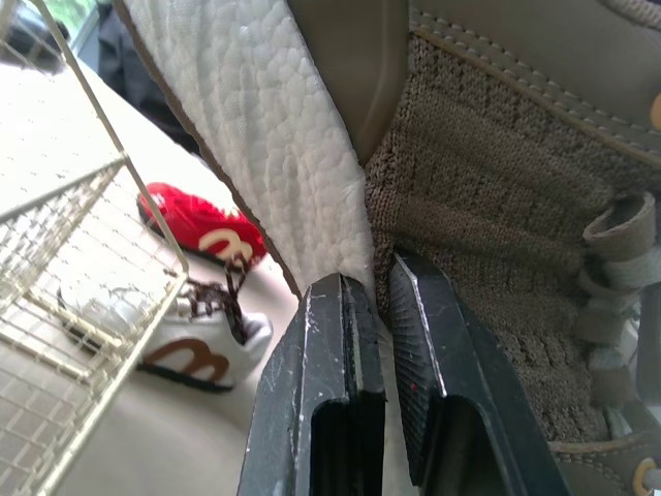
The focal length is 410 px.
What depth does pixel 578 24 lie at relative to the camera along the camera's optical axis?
0.09m

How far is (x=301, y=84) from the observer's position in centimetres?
8.7

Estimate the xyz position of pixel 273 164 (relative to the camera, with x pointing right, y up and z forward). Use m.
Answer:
(-0.014, 0.018, 0.097)

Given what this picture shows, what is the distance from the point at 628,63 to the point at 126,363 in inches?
9.55

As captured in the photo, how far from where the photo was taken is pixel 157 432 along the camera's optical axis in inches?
10.19

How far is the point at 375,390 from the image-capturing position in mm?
60

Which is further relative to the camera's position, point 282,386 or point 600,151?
point 600,151

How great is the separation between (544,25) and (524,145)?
2.5cm

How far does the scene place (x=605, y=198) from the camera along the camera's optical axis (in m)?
0.10

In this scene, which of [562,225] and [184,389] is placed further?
[184,389]

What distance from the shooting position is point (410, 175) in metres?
0.09

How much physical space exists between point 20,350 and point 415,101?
0.26 metres

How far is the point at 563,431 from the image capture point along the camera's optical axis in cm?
10.0

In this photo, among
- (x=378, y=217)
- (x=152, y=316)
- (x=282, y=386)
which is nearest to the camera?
(x=282, y=386)

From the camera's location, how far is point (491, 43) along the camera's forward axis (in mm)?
85

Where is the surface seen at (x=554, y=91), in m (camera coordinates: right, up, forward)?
(0.048, 0.032, 0.089)

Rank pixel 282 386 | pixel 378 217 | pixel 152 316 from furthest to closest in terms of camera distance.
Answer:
pixel 152 316 → pixel 378 217 → pixel 282 386

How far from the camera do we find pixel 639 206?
0.327 feet

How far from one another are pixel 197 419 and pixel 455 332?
27.7 centimetres

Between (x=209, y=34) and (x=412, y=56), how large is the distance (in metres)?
0.04

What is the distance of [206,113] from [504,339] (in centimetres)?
9.5

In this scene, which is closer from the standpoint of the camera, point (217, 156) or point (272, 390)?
point (272, 390)

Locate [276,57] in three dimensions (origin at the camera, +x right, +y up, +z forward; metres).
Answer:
(-0.012, 0.039, 0.087)
